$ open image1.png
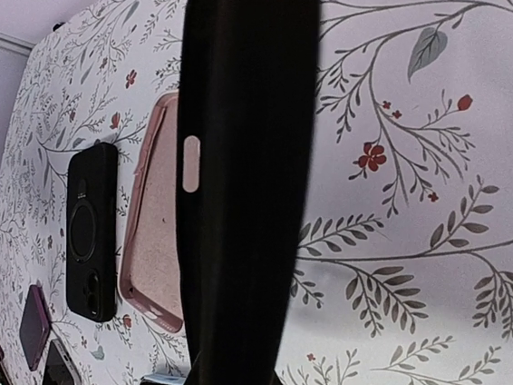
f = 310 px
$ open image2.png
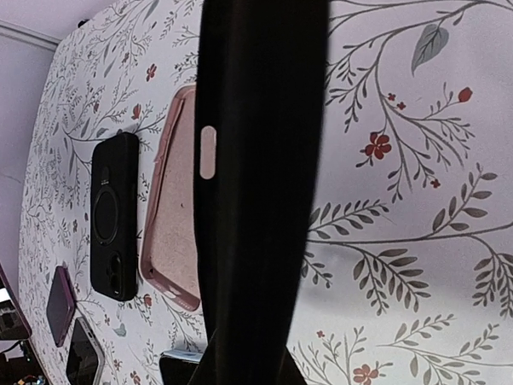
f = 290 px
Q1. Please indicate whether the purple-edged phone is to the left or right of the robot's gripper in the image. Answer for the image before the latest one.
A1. left

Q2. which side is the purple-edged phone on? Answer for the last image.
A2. left

